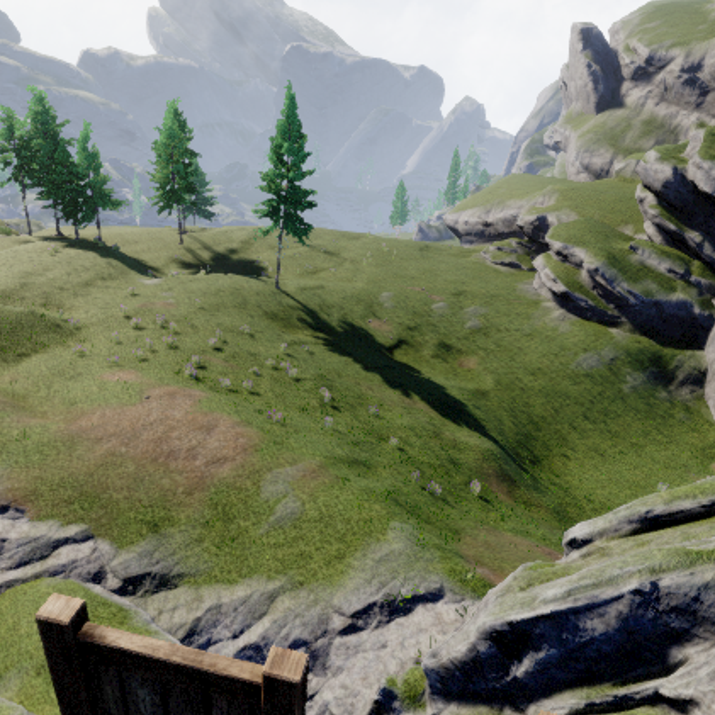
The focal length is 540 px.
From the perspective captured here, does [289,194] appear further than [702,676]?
Yes

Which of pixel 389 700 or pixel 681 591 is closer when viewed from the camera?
pixel 681 591

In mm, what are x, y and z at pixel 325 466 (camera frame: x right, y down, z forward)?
(-1270, 4206, 21565)

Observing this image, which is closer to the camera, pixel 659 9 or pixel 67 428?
pixel 67 428

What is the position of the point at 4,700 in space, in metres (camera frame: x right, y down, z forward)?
(-7.79, 7.53, 12.39)

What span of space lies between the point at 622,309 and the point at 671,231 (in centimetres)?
815

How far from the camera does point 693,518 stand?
10.9 metres

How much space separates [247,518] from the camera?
62.5ft

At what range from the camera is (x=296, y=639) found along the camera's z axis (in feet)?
51.6

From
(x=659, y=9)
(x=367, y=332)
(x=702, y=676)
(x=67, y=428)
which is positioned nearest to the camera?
(x=702, y=676)

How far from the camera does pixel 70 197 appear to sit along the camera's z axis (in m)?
49.0

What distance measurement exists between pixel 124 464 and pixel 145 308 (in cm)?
1813

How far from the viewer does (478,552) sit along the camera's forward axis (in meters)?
19.9

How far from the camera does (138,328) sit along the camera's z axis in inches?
1323

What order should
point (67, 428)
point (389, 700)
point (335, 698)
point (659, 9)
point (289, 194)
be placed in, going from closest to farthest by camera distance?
point (389, 700)
point (335, 698)
point (67, 428)
point (289, 194)
point (659, 9)

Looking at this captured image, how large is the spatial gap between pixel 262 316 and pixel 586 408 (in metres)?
23.7

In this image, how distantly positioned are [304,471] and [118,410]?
363 inches

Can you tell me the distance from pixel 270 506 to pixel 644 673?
41.1 feet

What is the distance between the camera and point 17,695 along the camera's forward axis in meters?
12.7

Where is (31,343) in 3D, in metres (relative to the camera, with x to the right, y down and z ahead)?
(-17.93, -0.81, 29.79)

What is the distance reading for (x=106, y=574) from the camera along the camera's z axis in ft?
56.6

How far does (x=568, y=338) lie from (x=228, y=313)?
2614 cm

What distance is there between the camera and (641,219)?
50.7 metres
